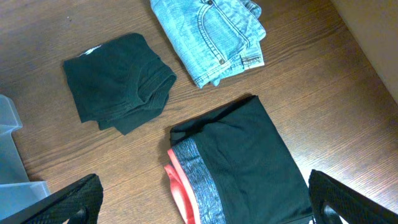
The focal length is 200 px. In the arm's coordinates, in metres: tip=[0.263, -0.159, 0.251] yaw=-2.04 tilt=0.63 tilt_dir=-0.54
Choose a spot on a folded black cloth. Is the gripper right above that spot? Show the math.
Folded black cloth: pixel (118, 81)
Where the gripper would land: (189, 161)
Offset right in the picture ≈ -0.121 m
Offset up in the picture ≈ 0.129 m
Picture right, in the arm's axes = (cos(yaw), sin(yaw)) = (cos(-2.04), sin(-2.04)) = (-0.452, -0.892)
Picture up, in the arm's axes = (-sin(yaw), cos(yaw)) = (0.892, -0.452)
Move = offset right × picture right + offset up × picture up = -0.121 × (-0.452, -0.892) + 0.129 × (0.892, -0.452) = (0.170, 0.050) m
New position = tip + move = (0.263, -0.159) + (0.170, 0.050) = (0.433, -0.109) m
Length of the move = √(0.170² + 0.050²) = 0.177 m
Lined up (within 0.02 m)? 0.177 ≥ 0.02, so no
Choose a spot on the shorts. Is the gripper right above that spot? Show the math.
Shorts: pixel (242, 162)
Where the gripper would land: (189, 161)
Offset right in the picture ≈ 0.086 m
Offset up in the picture ≈ -0.002 m
Picture right, in the arm's axes = (cos(yaw), sin(yaw)) = (cos(-2.04), sin(-2.04)) = (-0.452, -0.892)
Picture up, in the arm's axes = (-sin(yaw), cos(yaw)) = (0.892, -0.452)
Move = offset right × picture right + offset up × picture up = 0.086 × (-0.452, -0.892) + (-0.002) × (0.892, -0.452) = (-0.041, -0.076) m
New position = tip + move = (0.263, -0.159) + (-0.041, -0.076) = (0.222, -0.235) m
Length of the move = √((-0.041)² + (-0.076)²) = 0.086 m
Lined up (within 0.02 m)? 0.086 ≥ 0.02, so no
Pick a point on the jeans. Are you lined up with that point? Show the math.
Jeans: pixel (211, 37)
Where the gripper would land: (189, 161)
Offset right in the picture ≈ 0.035 m
Offset up in the picture ≈ 0.208 m
Picture right, in the arm's axes = (cos(yaw), sin(yaw)) = (cos(-2.04), sin(-2.04)) = (-0.452, -0.892)
Picture up, in the arm's axes = (-sin(yaw), cos(yaw)) = (0.892, -0.452)
Move = offset right × picture right + offset up × picture up = 0.035 × (-0.452, -0.892) + 0.208 × (0.892, -0.452) = (0.170, -0.125) m
New position = tip + move = (0.263, -0.159) + (0.170, -0.125) = (0.433, -0.284) m
Length of the move = √(0.170² + (-0.125)²) = 0.211 m
Lined up (within 0.02 m)? 0.211 ≥ 0.02, so no
